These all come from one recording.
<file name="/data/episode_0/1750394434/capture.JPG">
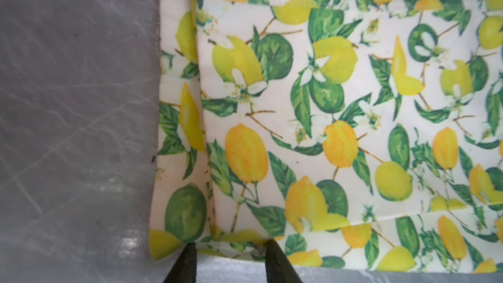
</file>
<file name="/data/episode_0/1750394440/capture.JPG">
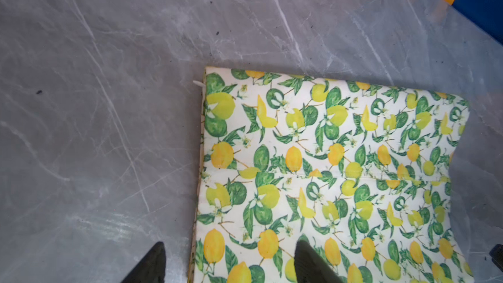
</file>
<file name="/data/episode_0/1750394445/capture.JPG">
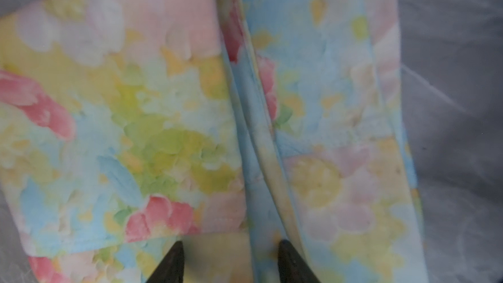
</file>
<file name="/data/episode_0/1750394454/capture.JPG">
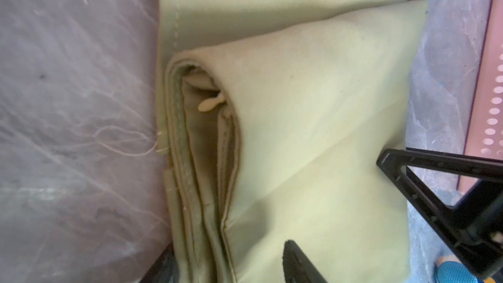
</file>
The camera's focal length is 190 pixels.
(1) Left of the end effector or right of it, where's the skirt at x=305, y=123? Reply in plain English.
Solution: Right, no doubt.
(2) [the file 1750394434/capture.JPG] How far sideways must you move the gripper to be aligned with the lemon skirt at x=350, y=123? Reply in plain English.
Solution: Around 6.5 centimetres right.
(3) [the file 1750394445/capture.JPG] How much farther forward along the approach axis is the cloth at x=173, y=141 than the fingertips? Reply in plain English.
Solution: About 1.4 centimetres along the axis.
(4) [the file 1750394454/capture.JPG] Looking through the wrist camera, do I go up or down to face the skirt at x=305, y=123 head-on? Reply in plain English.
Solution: Move the hand up.
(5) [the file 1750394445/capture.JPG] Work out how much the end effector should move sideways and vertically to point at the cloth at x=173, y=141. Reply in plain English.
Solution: 2.7 centimetres left and 5.0 centimetres up, then it's aligned.
